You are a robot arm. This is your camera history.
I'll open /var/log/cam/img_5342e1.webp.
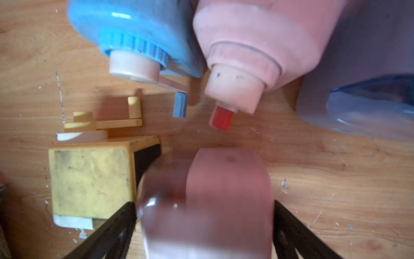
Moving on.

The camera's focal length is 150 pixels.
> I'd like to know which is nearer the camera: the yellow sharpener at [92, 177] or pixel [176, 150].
the yellow sharpener at [92, 177]
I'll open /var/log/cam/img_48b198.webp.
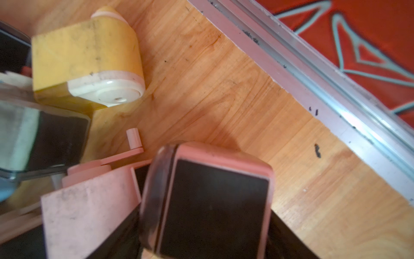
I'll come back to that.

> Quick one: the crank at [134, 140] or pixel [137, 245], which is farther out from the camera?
the crank at [134, 140]
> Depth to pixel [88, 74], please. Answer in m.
roughly 0.117 metres
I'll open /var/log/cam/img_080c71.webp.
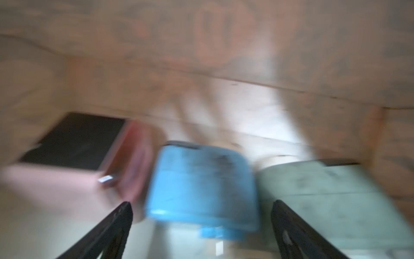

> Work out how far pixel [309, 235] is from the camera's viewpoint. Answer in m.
roughly 0.066 metres
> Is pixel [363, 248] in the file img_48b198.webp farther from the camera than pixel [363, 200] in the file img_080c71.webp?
no
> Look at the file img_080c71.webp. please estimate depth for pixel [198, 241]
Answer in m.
roughly 0.249 metres
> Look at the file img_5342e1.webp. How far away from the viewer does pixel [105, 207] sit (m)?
roughly 0.099 metres
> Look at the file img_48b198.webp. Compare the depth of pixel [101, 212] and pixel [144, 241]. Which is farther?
pixel [101, 212]
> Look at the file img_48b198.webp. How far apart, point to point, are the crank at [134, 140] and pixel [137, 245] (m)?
roughly 0.094 metres
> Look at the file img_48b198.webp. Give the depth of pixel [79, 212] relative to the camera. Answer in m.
roughly 0.098 metres
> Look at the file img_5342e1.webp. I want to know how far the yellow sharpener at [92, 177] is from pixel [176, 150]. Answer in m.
roughly 0.066 metres
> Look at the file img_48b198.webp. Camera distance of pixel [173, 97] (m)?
roughly 0.158 metres
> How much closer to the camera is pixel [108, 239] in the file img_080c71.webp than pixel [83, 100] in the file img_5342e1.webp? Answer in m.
0.084 metres
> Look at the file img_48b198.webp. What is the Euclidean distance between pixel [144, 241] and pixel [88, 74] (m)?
roughly 0.121 metres
